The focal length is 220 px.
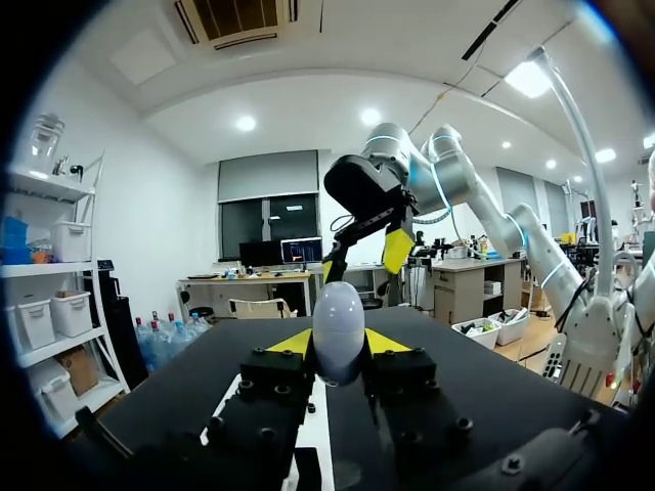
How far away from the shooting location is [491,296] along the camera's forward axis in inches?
65.00

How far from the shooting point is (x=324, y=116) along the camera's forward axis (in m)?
2.08

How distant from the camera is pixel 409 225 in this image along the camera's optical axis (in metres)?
0.21

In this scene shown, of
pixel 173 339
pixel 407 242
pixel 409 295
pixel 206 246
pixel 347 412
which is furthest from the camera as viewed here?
pixel 206 246

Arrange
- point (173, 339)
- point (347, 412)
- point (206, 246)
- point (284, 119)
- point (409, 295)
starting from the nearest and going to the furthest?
point (347, 412), point (173, 339), point (284, 119), point (409, 295), point (206, 246)

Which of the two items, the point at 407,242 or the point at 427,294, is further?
the point at 427,294

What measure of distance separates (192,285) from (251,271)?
47.86 inches

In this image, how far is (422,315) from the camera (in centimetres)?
60.1

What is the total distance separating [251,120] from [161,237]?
1.69 metres

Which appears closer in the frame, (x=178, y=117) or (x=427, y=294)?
(x=178, y=117)

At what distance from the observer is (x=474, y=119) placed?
1.88 metres

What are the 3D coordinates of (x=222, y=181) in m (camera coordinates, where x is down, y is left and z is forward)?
(-1.076, 1.806, 2.931)

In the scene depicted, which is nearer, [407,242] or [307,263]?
[407,242]

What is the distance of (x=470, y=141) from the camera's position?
2.45m

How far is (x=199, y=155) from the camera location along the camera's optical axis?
244.5cm

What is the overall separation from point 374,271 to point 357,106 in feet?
6.58

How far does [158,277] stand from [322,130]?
2637 mm

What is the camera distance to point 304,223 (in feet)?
10.09

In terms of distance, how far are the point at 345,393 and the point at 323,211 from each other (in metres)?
2.85

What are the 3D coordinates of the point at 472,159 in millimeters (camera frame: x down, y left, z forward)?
(-1614, -2395, 3036)

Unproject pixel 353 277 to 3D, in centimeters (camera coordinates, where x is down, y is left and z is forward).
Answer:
(36.8, -21.4, 283.7)

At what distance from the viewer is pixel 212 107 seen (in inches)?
60.04

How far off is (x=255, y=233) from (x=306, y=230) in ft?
2.54
